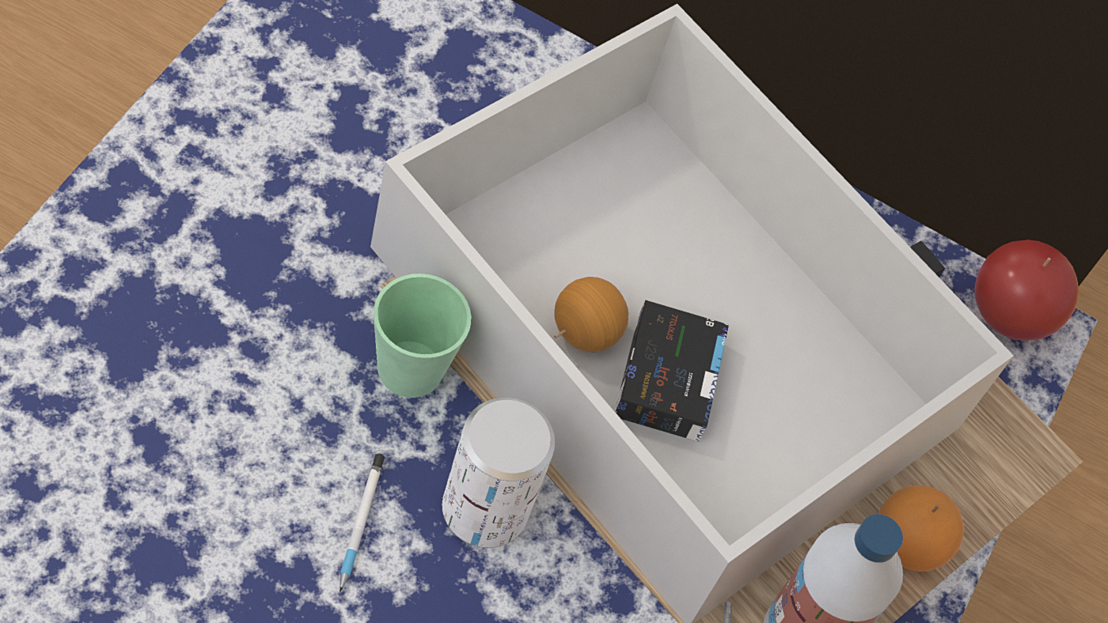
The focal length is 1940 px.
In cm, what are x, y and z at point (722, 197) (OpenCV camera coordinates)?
(14.4, -9.7, 165.5)

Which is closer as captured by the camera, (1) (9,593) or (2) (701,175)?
(1) (9,593)

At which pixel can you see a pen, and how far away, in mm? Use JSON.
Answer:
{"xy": [361, 519], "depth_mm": 1439}

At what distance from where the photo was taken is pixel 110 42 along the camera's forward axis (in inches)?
94.22

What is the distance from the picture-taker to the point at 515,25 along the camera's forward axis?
1719 millimetres

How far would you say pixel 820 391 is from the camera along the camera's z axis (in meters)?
1.571

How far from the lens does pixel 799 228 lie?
1604mm

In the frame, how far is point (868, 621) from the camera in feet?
4.467

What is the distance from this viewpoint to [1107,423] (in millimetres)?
2361

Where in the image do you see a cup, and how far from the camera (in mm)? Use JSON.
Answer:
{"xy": [419, 329], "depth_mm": 1517}

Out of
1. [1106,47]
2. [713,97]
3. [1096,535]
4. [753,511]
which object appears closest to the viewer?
[753,511]

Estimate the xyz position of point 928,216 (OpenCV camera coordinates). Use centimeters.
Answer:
(39.6, -10.1, 205.2)

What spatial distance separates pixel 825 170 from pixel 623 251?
0.183 metres

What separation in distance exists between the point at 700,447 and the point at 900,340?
190 millimetres

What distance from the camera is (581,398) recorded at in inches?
55.21

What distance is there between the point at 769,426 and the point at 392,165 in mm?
365

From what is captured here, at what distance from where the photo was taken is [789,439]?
1543 millimetres

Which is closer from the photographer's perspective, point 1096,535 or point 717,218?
point 717,218

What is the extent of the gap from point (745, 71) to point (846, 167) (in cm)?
15.0
